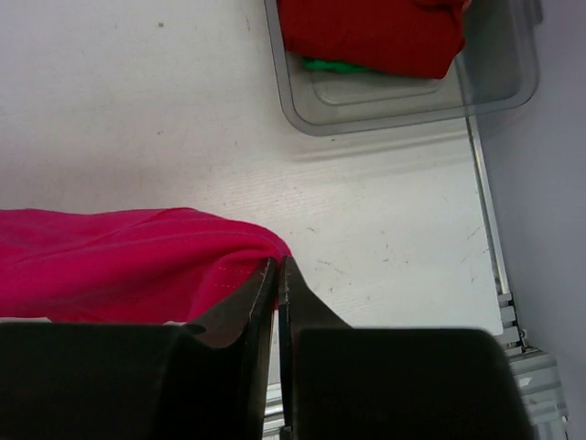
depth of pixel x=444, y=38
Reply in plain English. Maybe 44 centimetres.
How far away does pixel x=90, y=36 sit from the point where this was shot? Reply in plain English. Estimated at 45 centimetres.
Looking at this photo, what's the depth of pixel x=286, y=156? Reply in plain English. About 47 centimetres.
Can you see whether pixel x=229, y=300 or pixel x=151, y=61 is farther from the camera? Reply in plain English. Pixel x=151, y=61 is further away.
